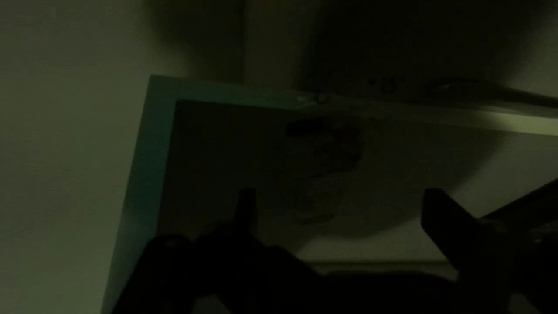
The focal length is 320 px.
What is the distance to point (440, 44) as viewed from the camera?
0.146 meters

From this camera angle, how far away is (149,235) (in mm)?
116

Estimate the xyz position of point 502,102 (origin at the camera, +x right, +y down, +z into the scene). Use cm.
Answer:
(12.5, -3.2, 18.1)

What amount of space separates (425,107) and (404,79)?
28 millimetres

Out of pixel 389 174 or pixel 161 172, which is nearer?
pixel 161 172

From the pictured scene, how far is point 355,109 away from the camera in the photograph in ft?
0.540

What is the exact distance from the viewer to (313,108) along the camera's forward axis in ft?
0.519

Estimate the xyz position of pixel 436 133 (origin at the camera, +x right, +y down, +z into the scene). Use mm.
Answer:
(89, -15, 184)

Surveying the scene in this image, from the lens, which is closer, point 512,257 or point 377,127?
point 512,257

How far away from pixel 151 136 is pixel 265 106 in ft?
0.173

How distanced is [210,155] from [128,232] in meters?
0.069

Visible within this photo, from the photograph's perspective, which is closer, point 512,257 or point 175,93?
point 512,257

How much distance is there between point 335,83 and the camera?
16.2 cm

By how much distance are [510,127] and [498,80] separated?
0.128 ft

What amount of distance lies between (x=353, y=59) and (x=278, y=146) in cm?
5.9

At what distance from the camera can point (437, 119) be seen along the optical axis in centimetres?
17.8

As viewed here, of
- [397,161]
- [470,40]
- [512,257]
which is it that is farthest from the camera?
[397,161]

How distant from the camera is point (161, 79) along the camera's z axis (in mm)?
148

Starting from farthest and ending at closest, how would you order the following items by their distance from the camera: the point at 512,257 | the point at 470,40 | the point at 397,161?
the point at 397,161 → the point at 470,40 → the point at 512,257

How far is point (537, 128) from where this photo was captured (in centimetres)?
19.4

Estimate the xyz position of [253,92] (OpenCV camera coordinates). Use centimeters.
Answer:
(-1.4, -3.2, 15.6)

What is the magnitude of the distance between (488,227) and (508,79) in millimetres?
93

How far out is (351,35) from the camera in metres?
0.139
